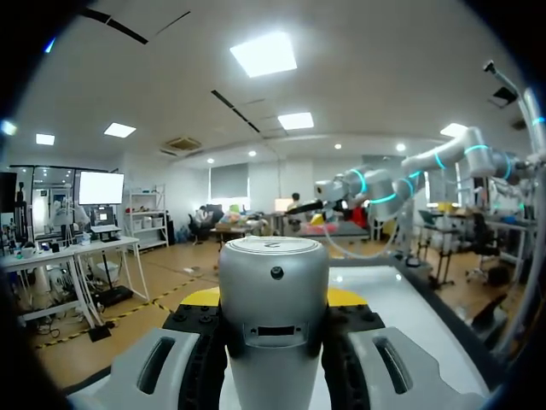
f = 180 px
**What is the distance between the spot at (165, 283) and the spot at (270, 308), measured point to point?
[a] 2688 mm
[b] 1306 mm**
[a] 2688 mm

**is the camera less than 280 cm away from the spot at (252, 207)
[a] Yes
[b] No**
[b] No

